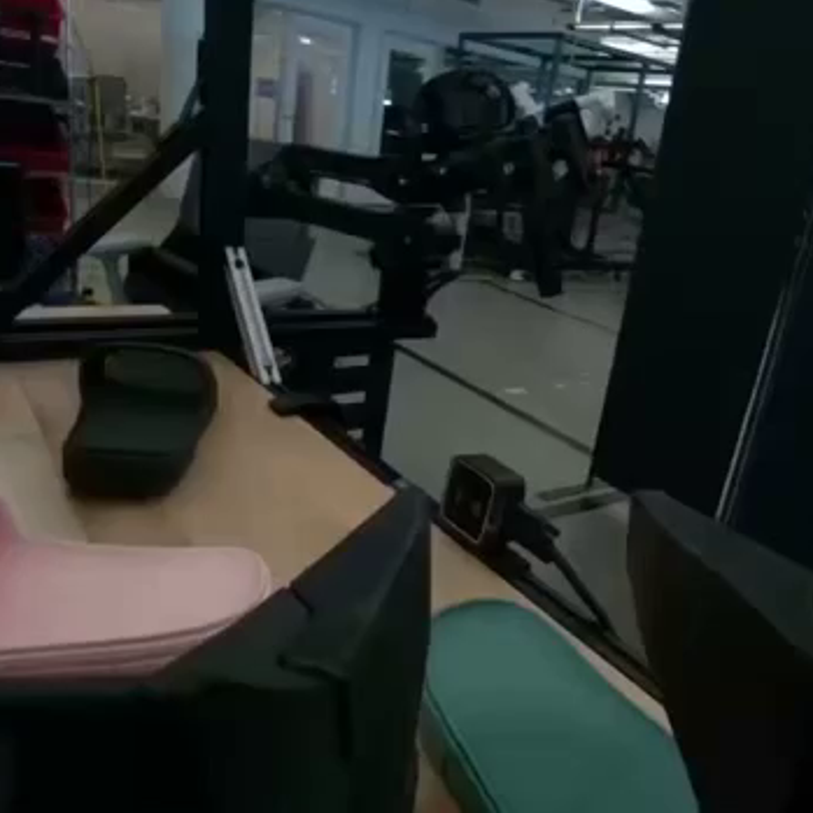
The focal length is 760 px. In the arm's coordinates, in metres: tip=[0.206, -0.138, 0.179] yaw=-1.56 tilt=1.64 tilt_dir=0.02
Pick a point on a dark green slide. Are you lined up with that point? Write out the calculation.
Dark green slide: pixel (539, 744)
Going straight down, the gripper lands: below the image
Offset right in the image ≈ 0.045 m
Offset up in the image ≈ 0.155 m
Image right, in the arm's axes = (cos(yaw), sin(yaw)) = (cos(-1.56), sin(-1.56)) = (0.011, -1.000)
Image up, in the arm's axes = (-sin(yaw), cos(yaw)) = (1.000, 0.011)
Move = offset right * image right + offset up * image up = 0.045 * (0.011, -1.000) + 0.155 * (1.000, 0.011) = (0.155, -0.043) m
Target = tip + move = (0.206, -0.138) + (0.155, -0.043) = (0.361, -0.181) m
Distance to move = sqrt(0.155^2 + (-0.043)^2) = 0.161 m
Lined up (within 0.02 m)? 0.161 >= 0.02, so no
